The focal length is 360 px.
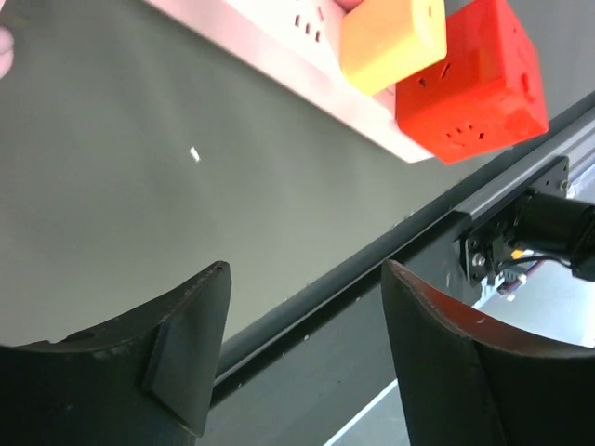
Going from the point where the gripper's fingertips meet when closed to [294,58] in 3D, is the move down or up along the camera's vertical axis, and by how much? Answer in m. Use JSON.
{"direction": "up", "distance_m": 0.095}

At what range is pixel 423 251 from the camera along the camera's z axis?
0.33 m

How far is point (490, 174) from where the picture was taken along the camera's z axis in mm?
370

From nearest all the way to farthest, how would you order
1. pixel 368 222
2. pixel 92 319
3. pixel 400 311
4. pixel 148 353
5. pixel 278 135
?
pixel 148 353
pixel 400 311
pixel 92 319
pixel 278 135
pixel 368 222

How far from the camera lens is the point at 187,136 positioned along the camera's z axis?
18.5 centimetres

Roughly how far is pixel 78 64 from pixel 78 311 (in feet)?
0.38

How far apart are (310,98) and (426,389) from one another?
153 mm

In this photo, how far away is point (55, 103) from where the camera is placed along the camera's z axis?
151mm

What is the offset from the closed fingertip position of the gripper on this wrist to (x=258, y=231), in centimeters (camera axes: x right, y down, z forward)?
(-2.8, -1.4, 7.6)

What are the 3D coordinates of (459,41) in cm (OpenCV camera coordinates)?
(8.1, -9.4, 18.5)

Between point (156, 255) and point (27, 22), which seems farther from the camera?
point (156, 255)

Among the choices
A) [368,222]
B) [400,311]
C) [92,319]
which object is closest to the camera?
[400,311]

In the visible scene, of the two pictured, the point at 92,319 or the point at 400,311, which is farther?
the point at 92,319

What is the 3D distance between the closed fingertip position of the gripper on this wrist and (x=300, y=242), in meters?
0.10

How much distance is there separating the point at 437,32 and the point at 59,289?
8.34 inches

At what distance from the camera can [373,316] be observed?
0.31 m

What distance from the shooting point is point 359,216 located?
0.27 m

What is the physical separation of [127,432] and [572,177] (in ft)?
1.79

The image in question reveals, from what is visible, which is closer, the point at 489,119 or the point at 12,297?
the point at 12,297

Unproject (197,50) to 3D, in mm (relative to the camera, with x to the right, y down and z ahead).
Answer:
(-51, -84, 176)

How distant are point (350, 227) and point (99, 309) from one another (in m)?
0.17

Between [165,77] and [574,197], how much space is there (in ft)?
1.72

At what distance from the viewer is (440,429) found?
8.2 cm

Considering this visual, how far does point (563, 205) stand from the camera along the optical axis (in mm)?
351

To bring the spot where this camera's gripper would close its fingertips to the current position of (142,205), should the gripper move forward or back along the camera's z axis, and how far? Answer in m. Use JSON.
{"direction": "forward", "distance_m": 0.033}

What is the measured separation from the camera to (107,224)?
0.18 meters

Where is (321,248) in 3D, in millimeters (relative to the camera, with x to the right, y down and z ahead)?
(13, 18, 259)
